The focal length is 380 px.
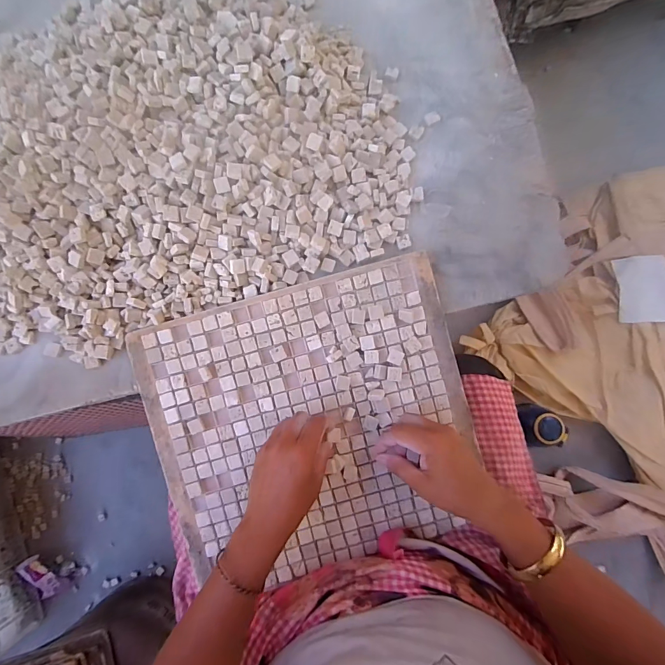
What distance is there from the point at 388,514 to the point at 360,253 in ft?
0.990

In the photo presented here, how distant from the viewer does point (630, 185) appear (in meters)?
0.965

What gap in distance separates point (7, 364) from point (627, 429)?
1.148 m

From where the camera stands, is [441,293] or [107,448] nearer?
[441,293]

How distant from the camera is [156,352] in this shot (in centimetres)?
42.5

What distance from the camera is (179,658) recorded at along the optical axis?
288mm

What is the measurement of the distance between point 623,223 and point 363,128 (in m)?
0.835

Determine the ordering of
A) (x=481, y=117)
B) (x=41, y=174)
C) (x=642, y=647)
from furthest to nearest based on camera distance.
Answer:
(x=481, y=117) > (x=41, y=174) > (x=642, y=647)

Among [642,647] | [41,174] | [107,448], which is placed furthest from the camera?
[107,448]

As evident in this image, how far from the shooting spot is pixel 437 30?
49.3cm

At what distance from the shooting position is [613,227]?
3.066 ft

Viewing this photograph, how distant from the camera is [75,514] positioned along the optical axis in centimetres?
86.1

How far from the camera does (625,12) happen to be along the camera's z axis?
41.79 inches

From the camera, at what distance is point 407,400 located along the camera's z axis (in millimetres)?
424

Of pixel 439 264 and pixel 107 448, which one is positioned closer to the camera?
pixel 439 264

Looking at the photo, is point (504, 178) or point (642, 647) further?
point (504, 178)

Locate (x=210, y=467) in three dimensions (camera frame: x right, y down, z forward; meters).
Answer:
(-0.140, 0.156, 0.421)

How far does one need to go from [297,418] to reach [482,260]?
0.279 metres

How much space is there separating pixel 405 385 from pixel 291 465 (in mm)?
158

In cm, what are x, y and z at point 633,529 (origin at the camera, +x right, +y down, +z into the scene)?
(66.1, 43.3, 82.4)

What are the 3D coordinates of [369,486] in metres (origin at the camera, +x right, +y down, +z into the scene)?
(0.042, 0.176, 0.420)

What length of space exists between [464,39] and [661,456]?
94.2 cm

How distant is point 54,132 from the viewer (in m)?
0.410
